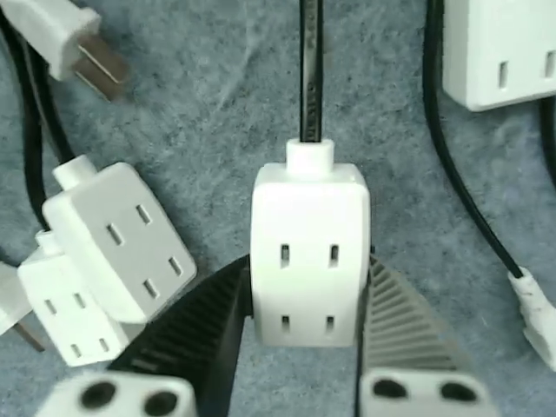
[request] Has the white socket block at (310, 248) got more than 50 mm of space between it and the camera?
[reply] Yes.
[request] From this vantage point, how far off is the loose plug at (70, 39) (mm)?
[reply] Maybe 103 mm.
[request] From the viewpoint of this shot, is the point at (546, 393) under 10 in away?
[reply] Yes.
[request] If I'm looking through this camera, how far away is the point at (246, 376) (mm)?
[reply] The camera is 185 mm from the point at (246, 376).
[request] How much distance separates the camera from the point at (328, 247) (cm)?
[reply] It's 10.2 cm away.
